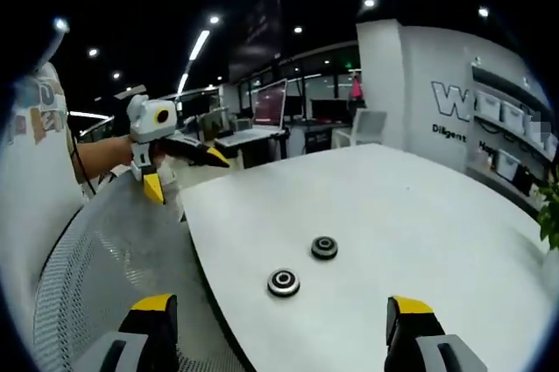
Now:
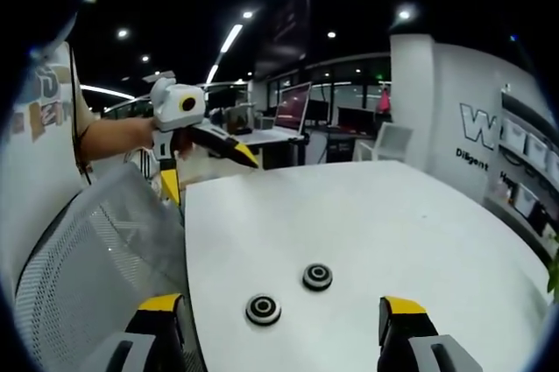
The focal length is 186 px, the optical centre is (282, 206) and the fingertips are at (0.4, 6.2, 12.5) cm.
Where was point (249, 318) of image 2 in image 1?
[271, 291]
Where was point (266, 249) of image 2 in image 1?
[272, 231]
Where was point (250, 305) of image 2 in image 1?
[271, 280]
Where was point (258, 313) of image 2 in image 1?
[279, 286]
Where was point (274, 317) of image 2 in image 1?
[294, 287]
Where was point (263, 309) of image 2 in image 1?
[284, 281]
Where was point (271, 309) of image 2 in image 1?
[290, 280]
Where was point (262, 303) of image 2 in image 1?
[282, 276]
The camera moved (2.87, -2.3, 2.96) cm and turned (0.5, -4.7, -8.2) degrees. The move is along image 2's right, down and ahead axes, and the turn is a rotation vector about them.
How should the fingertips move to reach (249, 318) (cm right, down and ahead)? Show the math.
Same point in image 1: (271, 291)
Lens distortion: too large to triangulate
Depth by eye ≈ 19.5 cm
Right of the camera ≈ -4.1 cm
Down from the camera ≈ 13.6 cm
From the fingertips = (right, down, depth) − fingertips = (-4.1, 13.6, 19.5) − (0.4, 6.2, 12.5) = (-4.5, 7.4, 7.0) cm
Between the fingers? no
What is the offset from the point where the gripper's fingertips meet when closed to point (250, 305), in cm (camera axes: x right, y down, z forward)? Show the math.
Same point in image 1: (271, 280)
Lens distortion: too large to triangulate
Depth by eye ≈ 20.2 cm
Right of the camera ≈ -4.0 cm
Down from the camera ≈ 12.1 cm
From the fingertips = (right, down, depth) − fingertips = (-4.0, 12.1, 20.2) − (0.4, 6.2, 12.5) = (-4.4, 5.9, 7.7) cm
Between the fingers? no
